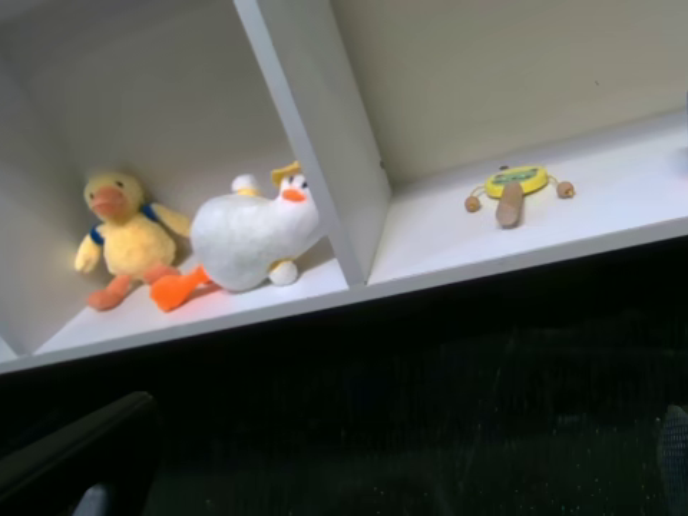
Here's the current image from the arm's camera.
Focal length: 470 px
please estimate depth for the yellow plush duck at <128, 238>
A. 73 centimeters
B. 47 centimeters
B. 47 centimeters

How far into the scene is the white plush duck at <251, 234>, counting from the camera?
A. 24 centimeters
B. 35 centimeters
B. 35 centimeters

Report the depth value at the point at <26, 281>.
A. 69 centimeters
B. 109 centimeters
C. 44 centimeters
C. 44 centimeters

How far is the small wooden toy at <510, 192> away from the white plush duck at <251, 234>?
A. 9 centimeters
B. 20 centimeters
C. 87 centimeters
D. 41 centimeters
B. 20 centimeters

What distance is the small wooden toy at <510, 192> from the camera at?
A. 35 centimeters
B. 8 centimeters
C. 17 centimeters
A. 35 centimeters

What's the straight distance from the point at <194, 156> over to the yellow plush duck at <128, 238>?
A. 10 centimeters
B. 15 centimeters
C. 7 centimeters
A. 10 centimeters

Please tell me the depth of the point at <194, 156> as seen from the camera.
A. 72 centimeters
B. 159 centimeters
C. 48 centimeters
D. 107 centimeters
C. 48 centimeters

